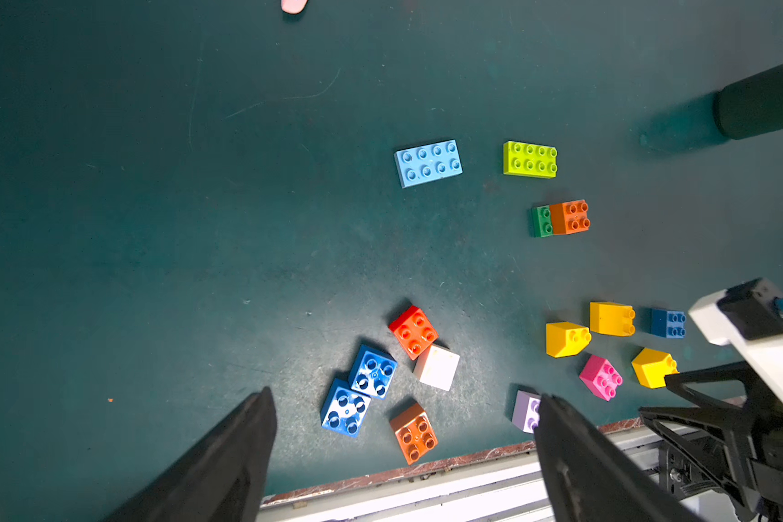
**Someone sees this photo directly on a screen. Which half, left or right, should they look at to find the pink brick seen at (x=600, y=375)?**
right

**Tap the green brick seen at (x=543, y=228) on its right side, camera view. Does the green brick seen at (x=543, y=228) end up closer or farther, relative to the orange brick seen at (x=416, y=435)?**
closer

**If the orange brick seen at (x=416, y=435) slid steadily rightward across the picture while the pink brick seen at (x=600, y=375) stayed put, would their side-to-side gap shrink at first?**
yes

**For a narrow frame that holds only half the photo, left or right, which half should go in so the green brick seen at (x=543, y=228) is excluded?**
left

